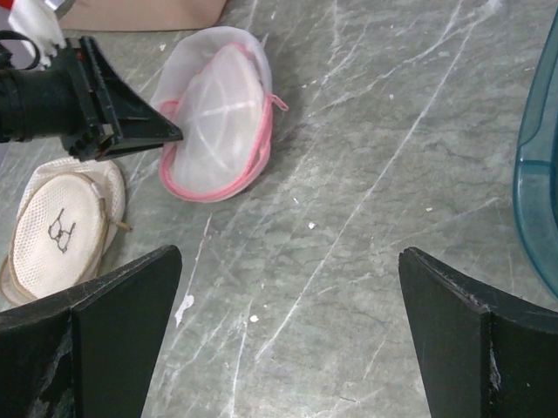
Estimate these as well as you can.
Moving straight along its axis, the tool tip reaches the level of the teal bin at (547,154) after 5.4 cm.
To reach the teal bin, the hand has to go right.
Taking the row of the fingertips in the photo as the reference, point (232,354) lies below it.
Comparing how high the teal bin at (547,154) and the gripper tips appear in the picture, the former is higher.
